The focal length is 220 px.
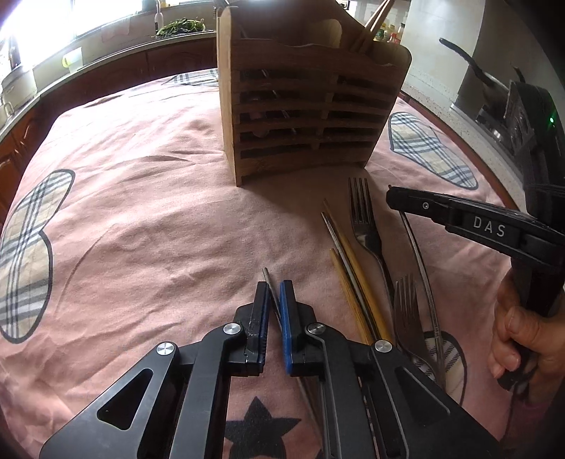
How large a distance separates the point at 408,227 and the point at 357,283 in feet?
0.265

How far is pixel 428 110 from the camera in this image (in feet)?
1.188

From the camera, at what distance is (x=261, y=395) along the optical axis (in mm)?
91

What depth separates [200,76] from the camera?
33.8 centimetres

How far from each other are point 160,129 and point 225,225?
16.6cm

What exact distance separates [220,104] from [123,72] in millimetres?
1147

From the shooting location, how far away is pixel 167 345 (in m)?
0.067

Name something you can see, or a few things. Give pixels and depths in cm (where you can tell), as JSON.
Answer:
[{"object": "pink cloth", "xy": [141, 219], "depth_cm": 14.3}, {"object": "slatted wooden utensil holder", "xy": [303, 106], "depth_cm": 13.2}, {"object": "thin metal chopstick", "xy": [268, 278], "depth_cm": 13.1}, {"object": "pan", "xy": [476, 71]}]

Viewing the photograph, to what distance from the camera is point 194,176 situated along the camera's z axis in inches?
6.88

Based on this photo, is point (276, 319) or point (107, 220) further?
point (107, 220)

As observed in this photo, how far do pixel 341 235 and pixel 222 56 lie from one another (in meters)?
0.151

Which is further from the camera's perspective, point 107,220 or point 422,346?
point 107,220

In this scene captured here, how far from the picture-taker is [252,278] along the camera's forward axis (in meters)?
0.131

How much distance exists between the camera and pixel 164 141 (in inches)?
7.85

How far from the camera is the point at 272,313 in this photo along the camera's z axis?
0.120 m

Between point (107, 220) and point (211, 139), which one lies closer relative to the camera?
point (107, 220)

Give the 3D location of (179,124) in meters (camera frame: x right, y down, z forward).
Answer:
(-0.110, -0.128, 0.220)

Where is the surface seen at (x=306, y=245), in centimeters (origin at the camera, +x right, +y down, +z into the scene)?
(2.4, 0.9, 14.8)
